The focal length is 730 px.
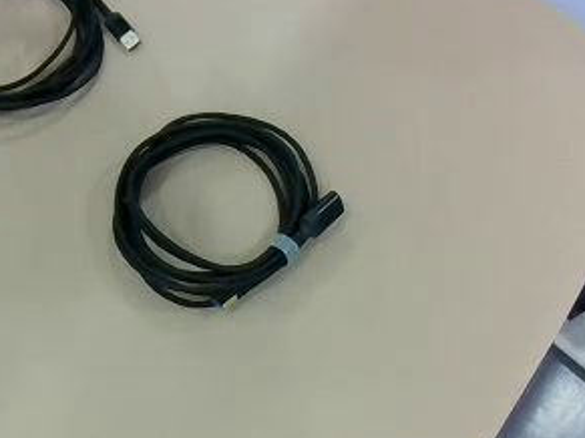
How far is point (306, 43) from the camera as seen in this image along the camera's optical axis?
553 millimetres

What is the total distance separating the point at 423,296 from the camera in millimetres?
479

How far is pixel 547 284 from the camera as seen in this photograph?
495 millimetres

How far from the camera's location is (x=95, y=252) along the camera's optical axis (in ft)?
1.52

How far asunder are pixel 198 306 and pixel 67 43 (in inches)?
9.13

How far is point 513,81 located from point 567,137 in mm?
61

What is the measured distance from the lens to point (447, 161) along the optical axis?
20.61 inches

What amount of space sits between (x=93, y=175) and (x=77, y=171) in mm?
12

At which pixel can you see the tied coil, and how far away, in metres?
[212,211], 0.486 metres

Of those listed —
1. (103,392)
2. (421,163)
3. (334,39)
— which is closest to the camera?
(103,392)

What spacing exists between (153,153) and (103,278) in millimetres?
90

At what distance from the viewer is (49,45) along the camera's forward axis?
52.9 centimetres

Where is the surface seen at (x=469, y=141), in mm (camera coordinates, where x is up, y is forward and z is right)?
(59, 534, 133)

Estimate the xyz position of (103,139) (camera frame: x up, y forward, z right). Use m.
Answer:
(0.058, 0.499, -0.131)

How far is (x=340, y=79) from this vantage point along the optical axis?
0.54m

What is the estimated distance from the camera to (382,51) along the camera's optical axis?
0.56m

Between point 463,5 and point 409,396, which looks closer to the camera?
point 409,396

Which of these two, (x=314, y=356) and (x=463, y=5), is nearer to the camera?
(x=314, y=356)
